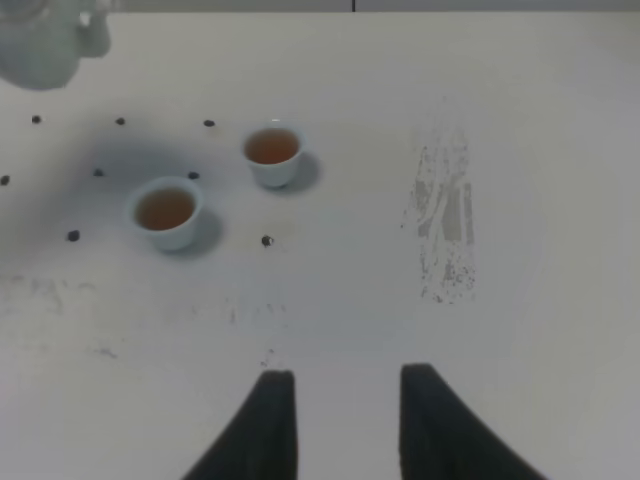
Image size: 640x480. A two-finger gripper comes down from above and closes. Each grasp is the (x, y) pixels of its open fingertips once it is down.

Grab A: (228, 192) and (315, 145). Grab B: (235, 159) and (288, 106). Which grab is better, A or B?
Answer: A

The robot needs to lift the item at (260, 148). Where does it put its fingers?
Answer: [[231, 175], [321, 163]]

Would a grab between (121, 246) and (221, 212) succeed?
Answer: Yes

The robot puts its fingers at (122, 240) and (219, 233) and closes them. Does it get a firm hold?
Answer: Yes

